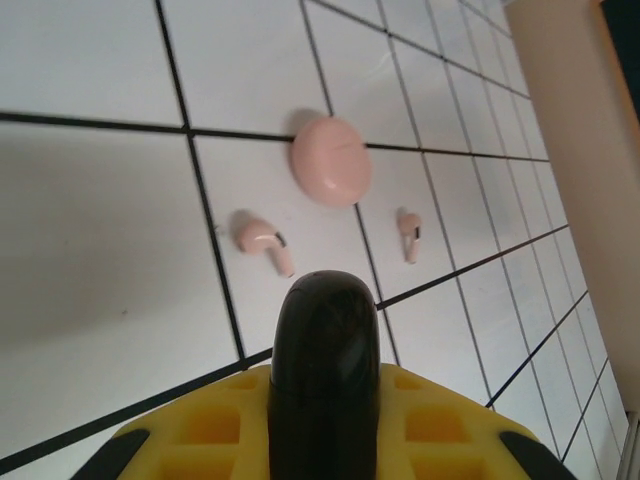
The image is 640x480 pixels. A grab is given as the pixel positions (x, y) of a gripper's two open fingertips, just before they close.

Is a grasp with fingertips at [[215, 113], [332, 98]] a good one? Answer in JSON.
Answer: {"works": false, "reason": "misses"}

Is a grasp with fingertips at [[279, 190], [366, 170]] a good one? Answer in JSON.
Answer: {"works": true}

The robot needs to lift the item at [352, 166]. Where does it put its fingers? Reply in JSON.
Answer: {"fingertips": [[294, 106], [352, 224]]}

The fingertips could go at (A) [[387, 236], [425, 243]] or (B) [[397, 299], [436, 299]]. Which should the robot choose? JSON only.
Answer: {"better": "A", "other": "misses"}

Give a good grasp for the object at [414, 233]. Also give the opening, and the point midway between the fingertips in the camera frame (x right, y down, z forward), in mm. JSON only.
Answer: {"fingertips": [[389, 229], [422, 240]], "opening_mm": 38, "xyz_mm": [59, -5, 262]}

